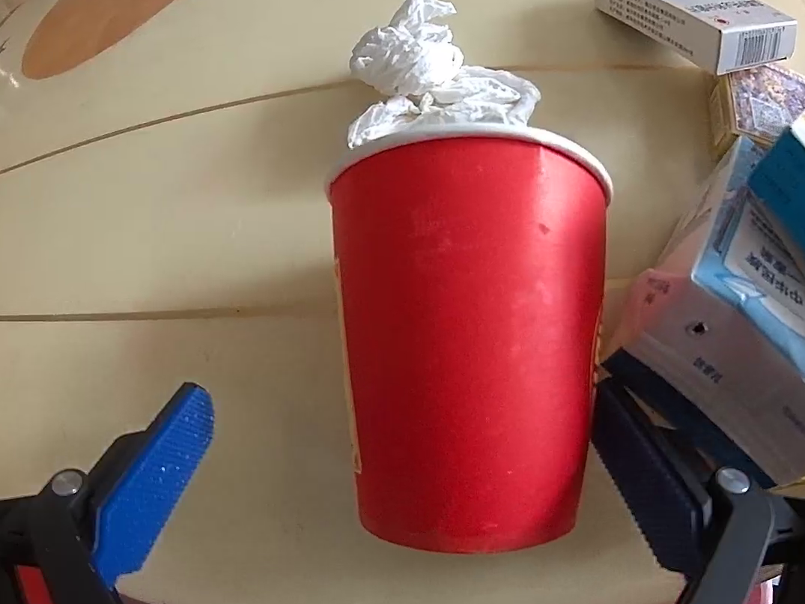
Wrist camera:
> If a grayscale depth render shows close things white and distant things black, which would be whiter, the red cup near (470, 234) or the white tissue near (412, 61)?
The red cup.
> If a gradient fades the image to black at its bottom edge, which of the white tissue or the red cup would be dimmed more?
The red cup.
